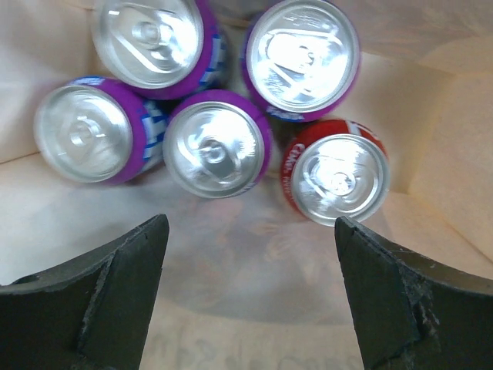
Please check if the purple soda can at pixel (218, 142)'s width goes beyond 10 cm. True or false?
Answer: false
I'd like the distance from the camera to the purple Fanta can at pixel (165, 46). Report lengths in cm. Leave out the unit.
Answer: 15.3
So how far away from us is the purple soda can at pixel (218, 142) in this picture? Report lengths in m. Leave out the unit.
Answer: 0.165
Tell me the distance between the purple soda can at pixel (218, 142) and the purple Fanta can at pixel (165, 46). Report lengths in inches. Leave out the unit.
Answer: 2.2
